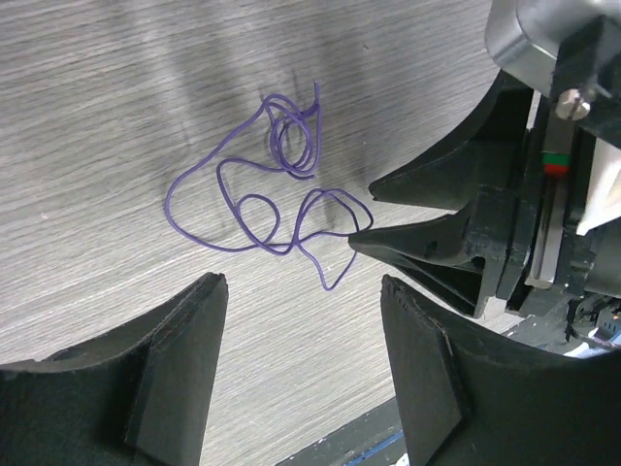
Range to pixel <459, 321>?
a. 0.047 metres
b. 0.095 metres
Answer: b. 0.095 metres
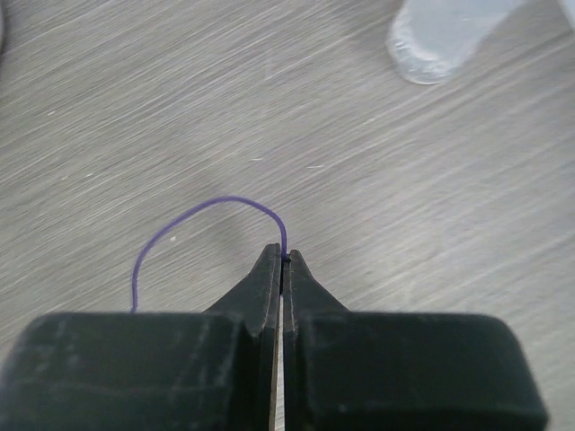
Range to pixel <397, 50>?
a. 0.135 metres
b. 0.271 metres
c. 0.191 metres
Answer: b. 0.271 metres
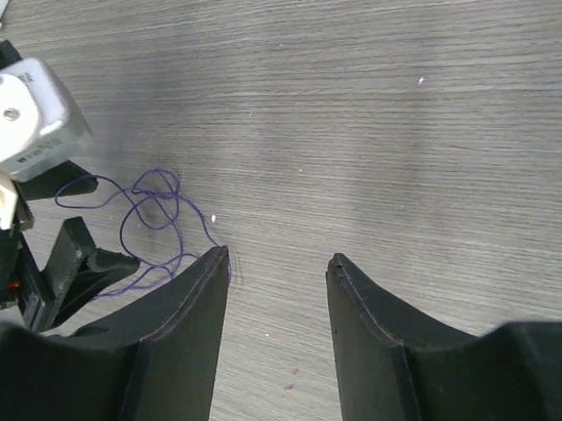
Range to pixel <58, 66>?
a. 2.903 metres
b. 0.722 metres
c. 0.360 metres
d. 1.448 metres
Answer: c. 0.360 metres
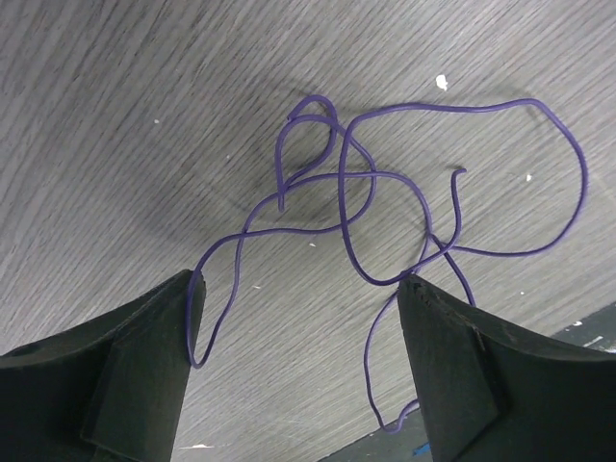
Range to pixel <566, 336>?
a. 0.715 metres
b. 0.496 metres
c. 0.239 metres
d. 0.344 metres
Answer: c. 0.239 metres
